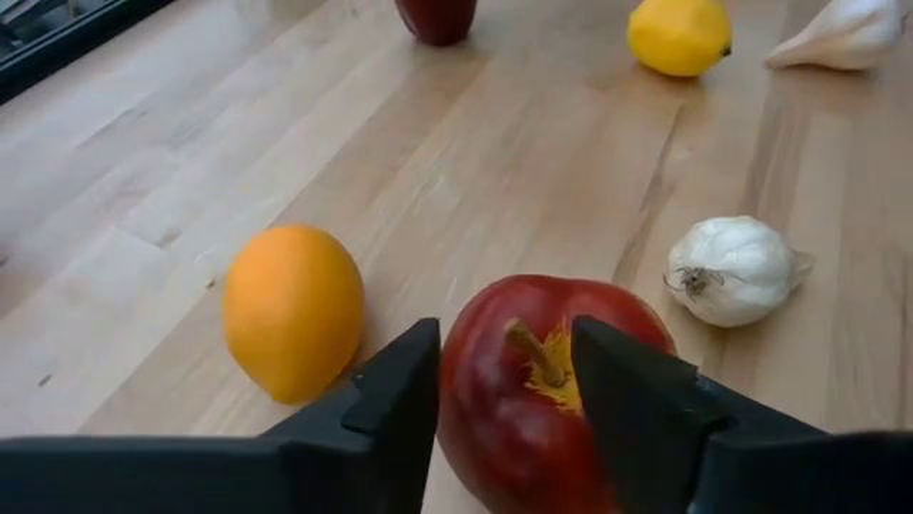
> Suppose a toy car drives from the garlic bulb at (736, 270) straight to the photo's left side. Does it have to cross the middle of the photo?
A) no
B) yes
B
> Suppose the red apple at (515, 434) slid a tiny bit left within the picture. Would its on-screen distance from the orange fruit at (293, 300) grow?
A) yes
B) no
B
> If the camera image were flipped horizontally, on which side of the red apple at (515, 434) would the orange fruit at (293, 300) appear, left or right?
A) left
B) right
B
> Which of the red apple at (515, 434) or the garlic bulb at (736, 270) could the wrist camera touch with a shorter straight move?
A) the garlic bulb
B) the red apple
B
> Would shoving the garlic bulb at (736, 270) rightward bring it closer to the middle of the picture?
A) no
B) yes
A
> A robot ignoring depth compares the image sizes of the red apple at (515, 434) and the orange fruit at (293, 300). Would it overestimate or underestimate the true size of the red apple at (515, 434) relative to the orange fruit at (293, 300)?
A) overestimate
B) underestimate
A
